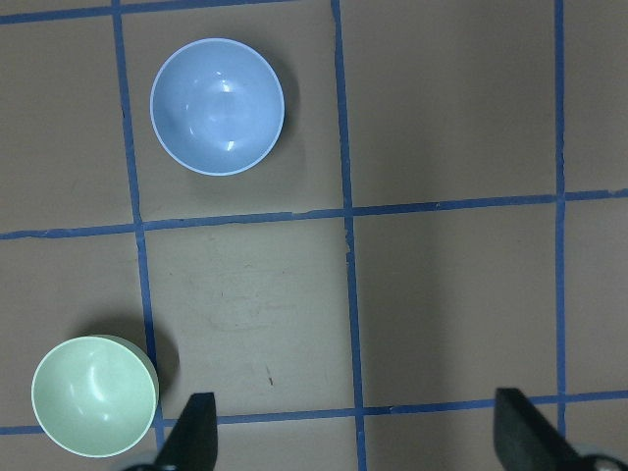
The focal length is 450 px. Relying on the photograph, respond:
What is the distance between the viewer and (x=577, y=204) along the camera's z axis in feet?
1.694

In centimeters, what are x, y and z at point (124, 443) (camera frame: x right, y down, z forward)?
(-21.3, 22.7, 50.2)

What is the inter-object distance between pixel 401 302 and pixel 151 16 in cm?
42.7

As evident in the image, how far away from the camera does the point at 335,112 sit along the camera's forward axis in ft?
1.668

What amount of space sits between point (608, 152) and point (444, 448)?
0.394 metres

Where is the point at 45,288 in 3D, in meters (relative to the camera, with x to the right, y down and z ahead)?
(-0.319, 0.061, 0.534)

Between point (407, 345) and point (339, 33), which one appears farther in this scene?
point (407, 345)

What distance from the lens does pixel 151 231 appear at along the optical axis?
20.68 inches

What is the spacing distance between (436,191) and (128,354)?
15.74 inches

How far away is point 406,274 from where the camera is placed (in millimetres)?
527

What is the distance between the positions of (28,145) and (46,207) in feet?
0.237

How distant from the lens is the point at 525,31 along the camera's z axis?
49.7cm

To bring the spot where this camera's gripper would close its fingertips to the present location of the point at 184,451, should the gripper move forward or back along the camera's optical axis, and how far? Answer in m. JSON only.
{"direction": "back", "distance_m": 0.047}

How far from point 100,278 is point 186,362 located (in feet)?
0.464

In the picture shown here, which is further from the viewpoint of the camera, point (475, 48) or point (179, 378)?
point (179, 378)

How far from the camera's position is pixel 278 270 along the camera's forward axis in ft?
1.733

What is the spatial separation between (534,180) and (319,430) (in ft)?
1.263

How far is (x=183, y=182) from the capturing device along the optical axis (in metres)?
0.519

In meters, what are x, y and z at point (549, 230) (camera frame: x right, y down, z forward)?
(0.265, -0.008, 0.519)

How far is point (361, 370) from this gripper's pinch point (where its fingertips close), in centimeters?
39.5

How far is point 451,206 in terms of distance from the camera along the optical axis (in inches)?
20.41

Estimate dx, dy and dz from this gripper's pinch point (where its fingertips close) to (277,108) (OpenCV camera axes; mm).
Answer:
(-53, -190, 307)

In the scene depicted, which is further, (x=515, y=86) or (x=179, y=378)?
(x=179, y=378)

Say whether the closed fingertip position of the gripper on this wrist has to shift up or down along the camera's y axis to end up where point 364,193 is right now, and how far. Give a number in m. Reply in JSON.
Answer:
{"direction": "up", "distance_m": 0.107}

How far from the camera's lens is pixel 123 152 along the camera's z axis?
516 mm
